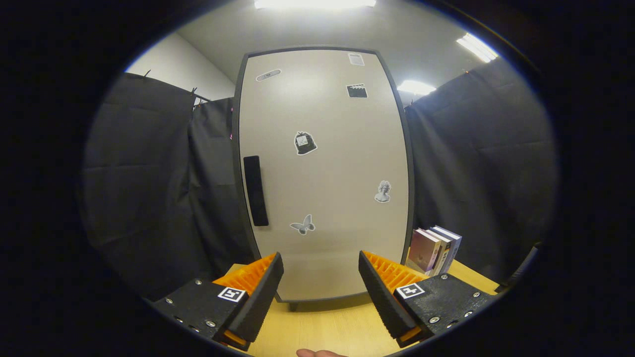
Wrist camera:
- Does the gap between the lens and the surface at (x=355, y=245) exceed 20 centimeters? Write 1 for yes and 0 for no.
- 1
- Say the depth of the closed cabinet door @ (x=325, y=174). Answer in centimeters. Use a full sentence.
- Relative to the camera, the closed cabinet door @ (x=325, y=174) sits at a depth of 30.1 centimeters.
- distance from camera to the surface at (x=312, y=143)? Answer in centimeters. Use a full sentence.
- From where the picture was taken, the surface at (x=312, y=143) is about 29.3 centimeters away.
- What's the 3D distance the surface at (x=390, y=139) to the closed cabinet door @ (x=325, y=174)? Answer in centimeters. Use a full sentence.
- Going straight from the surface at (x=390, y=139) to the closed cabinet door @ (x=325, y=174) covers 16.1 centimeters.
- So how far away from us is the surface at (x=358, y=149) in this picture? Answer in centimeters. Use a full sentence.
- In camera coordinates, the surface at (x=358, y=149) has a depth of 30.0 centimeters.
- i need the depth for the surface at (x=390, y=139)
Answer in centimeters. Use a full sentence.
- The distance from the camera to the surface at (x=390, y=139) comes out to 30.2 centimeters.
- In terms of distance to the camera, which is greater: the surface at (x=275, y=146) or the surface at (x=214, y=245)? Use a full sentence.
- Given the surface at (x=275, y=146) and the surface at (x=214, y=245), the farther one from the lens is the surface at (x=214, y=245).
